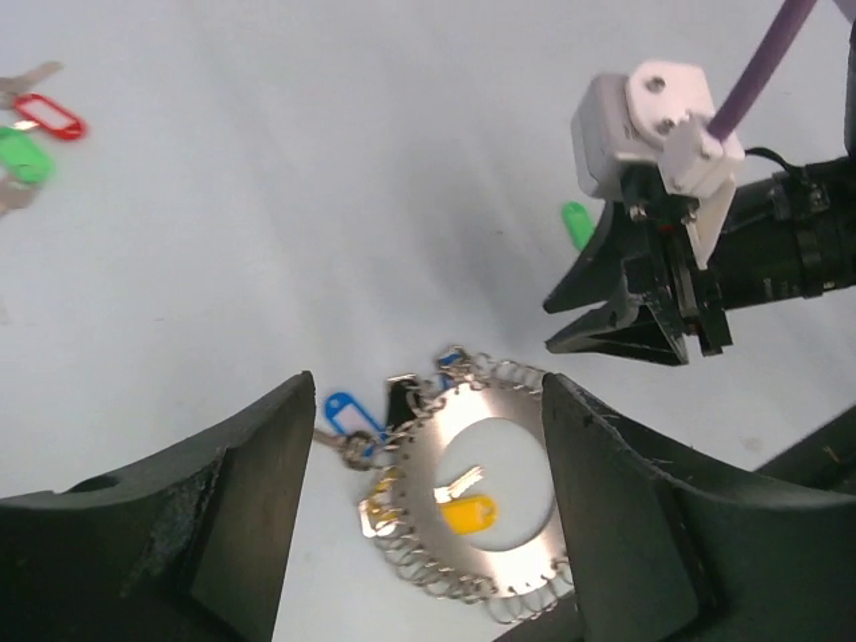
Would at least one of these be false in the camera view: 'the bright green plastic tag at column 577, row 224 is right of the gripper', 'the gripper is left of the bright green plastic tag at column 577, row 224'?
Answer: no
Shifting the blue plastic tag at column 351, row 411 which way, left or right in the camera view, would widen the horizontal gap between it and the bright green plastic tag at column 577, row 224?
Answer: left
If the gripper shifted slightly right, as seen from its camera, would its distance to the blue plastic tag at column 351, row 411 become larger or smaller?
Answer: larger
